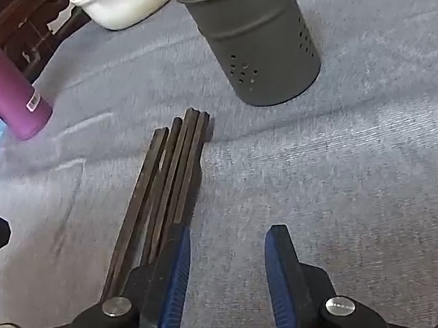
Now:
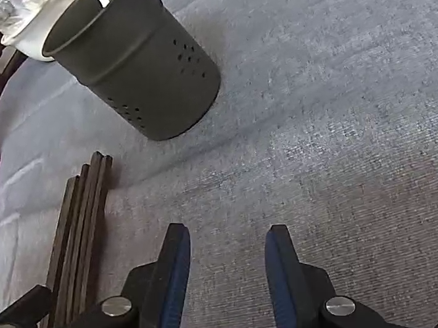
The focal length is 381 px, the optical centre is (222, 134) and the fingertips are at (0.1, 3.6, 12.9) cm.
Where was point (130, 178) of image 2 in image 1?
[226, 134]
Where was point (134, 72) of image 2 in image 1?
[259, 38]
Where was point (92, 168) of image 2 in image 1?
[186, 121]
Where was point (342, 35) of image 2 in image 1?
[429, 46]
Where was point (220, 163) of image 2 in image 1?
[330, 127]
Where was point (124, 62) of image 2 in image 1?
[255, 27]
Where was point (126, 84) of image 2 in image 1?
[250, 47]
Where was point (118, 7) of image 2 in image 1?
out of view
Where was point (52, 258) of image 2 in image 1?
[133, 199]
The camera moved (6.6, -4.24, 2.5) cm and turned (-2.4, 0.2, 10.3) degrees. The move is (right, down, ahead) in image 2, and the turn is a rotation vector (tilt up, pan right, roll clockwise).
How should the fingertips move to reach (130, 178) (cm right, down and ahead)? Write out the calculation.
In image 1: (226, 134)
Lens distortion: small
Corrected for the turn = (226, 134) rotated by (2.4, -0.2, -10.3) degrees = (223, 118)
Shift in x = 223 - 130 = 93 px
Pixels from centre = 223 - 222 = 1 px
Depth = (focal length · move right - pixels from centre · move ahead) / shift = (381 · 6.6 - 1 · 2.5) / 93 = (2514.6 - 2.5) / 93 = 2512.1 / 93 = 27.0 cm
Right of the camera ≈ -6.7 cm
Down from the camera ≈ 3.2 cm
Offset = (right, down, depth) - fingertips = (-6.7, 3.2, 27.0) - (0.1, 3.6, 12.9) = (-6.8, -0.4, 14.1) cm
Between the fingers? no
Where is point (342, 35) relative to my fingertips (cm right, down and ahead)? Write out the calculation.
In image 1: (429, 46)
Lens distortion: too large to triangulate
Depth by eye ≈ 22.4 cm
Right of the camera ≈ 7.5 cm
Down from the camera ≈ -6.2 cm
Offset = (right, down, depth) - fingertips = (7.5, -6.2, 22.4) - (0.1, 3.6, 12.9) = (7.4, -9.8, 9.5) cm
Between the fingers? no
